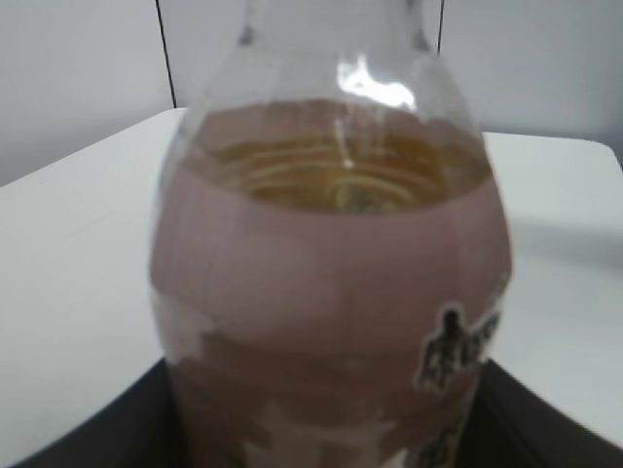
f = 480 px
Range to the spot at column 483, row 38?
Answer: 477 millimetres
Check whether the distance from the camera to the spot at column 47, row 400 is below 400 millimetres. Answer yes or no.
Answer: yes
Is the spot at column 570, row 280 or the spot at column 593, row 147 the nearer one?
Answer: the spot at column 570, row 280
What depth does the camera see the spot at column 6, row 137 at?
Answer: 466 millimetres
